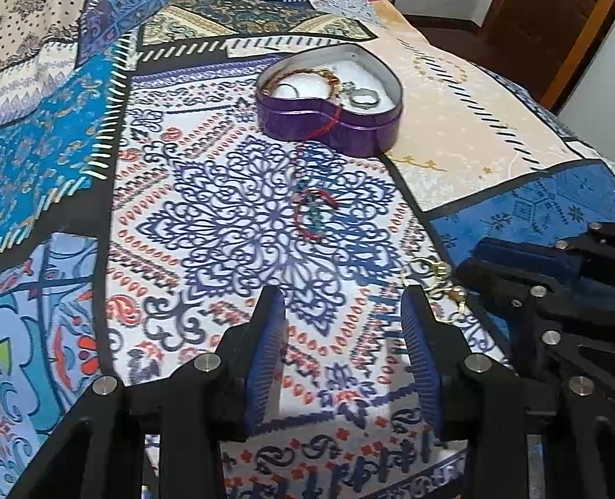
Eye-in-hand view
Q1. How much distance lies between the point at (406, 424) and the point at (473, 299), point to point? [millimeters]
A1. roughly 74 mm

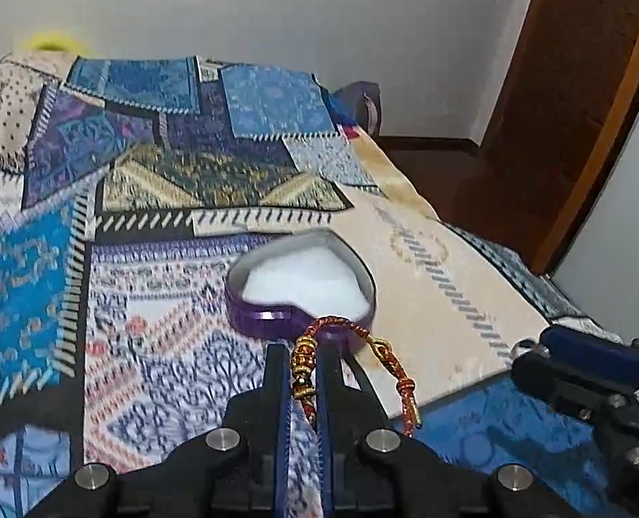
Q2. How much distance lies between the point at (519, 218) and the point at (492, 63), point to point? [millimeters]
A2. roughly 843 mm

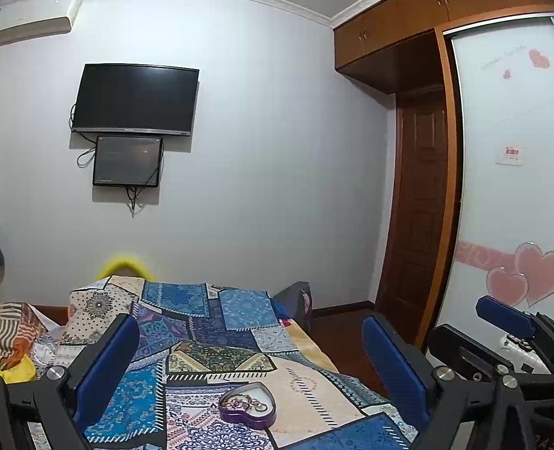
Q3. How much distance lies between the point at (402, 433) and the point at (335, 230), point to point? [millimeters]
A3. roughly 1809 mm

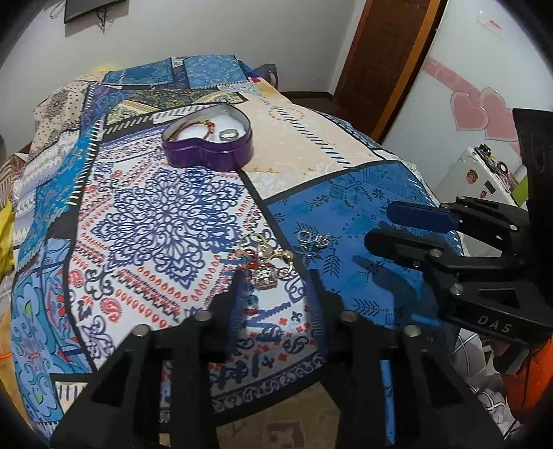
Q4. How much distance lies between the point at (318, 316) and the point at (286, 123), point to point? [millimeters]
A4. roughly 255 mm

